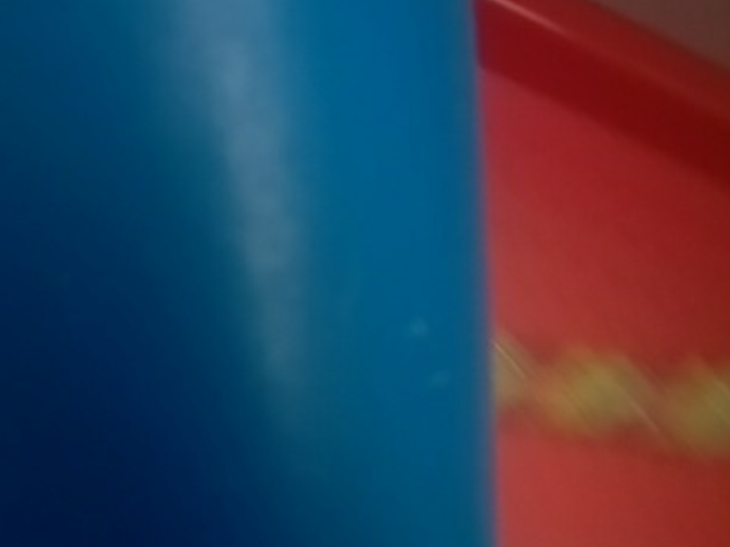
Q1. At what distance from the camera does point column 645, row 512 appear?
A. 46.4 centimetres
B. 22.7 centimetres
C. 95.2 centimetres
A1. B

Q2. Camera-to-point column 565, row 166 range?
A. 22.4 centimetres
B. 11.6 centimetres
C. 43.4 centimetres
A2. A

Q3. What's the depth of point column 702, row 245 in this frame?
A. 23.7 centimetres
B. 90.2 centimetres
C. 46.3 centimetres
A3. A

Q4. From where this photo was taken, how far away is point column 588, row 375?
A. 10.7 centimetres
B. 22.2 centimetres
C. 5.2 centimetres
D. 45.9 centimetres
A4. B

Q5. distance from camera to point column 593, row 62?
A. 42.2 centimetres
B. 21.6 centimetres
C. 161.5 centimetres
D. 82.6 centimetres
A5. B

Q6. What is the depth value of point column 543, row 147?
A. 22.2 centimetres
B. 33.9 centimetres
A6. A

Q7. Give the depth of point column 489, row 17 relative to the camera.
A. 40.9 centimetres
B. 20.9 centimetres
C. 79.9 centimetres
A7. B

